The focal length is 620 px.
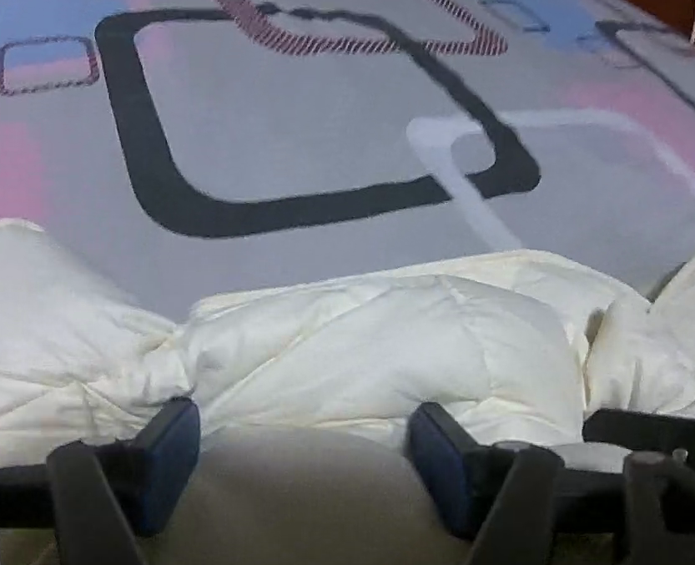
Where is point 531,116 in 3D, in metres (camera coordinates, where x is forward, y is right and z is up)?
(0.422, 0.132, 0.118)

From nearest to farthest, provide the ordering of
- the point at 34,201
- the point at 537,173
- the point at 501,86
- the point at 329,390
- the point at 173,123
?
the point at 329,390 < the point at 34,201 < the point at 173,123 < the point at 537,173 < the point at 501,86

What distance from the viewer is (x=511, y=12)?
60.0 centimetres

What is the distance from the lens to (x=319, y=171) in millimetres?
308

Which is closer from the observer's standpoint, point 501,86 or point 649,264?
point 649,264

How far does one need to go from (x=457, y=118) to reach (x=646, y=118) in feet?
0.730

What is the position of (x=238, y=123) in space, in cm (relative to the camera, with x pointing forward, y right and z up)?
(32.3, -5.8, 8.5)

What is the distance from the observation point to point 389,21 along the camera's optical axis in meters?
0.487

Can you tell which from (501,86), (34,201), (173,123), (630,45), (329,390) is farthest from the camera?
(630,45)

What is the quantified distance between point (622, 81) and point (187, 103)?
0.431 meters

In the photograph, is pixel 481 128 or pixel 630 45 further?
pixel 630 45

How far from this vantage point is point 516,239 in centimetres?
31.2

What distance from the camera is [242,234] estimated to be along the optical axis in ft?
0.857

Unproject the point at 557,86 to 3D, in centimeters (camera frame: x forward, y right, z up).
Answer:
(48.0, 17.5, 16.2)

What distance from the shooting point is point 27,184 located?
250mm

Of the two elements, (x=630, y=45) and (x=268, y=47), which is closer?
(x=268, y=47)

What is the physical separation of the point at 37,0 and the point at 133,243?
282 mm

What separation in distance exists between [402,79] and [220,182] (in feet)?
0.602

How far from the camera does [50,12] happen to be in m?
0.377

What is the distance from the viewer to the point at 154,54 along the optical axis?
14.07 inches

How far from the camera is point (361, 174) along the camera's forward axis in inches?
12.44

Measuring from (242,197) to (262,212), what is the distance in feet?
0.044

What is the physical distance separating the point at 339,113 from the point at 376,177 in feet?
0.207
